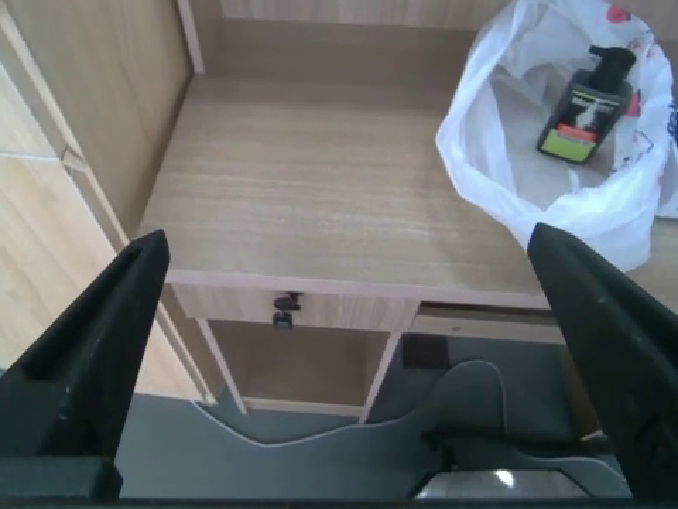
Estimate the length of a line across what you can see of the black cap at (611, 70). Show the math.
Physical span: about 4.4 cm
Edges: (611, 92), (613, 47)
Span in pixels = sqrt((613 - 611)^2 + (92 - 47)^2) = 45 px
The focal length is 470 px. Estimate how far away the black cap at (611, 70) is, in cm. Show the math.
Depth = focal length * physical span / span in pixels = 470 * 4.4 / 45 = 46.0 cm
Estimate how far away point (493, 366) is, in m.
1.160
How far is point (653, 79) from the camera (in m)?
0.491
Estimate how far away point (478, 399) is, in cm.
111.5
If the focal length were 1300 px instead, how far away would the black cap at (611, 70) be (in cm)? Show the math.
Depth = focal length * physical span / span in pixels = 1300 * 4.4 / 45 = 127.1 cm
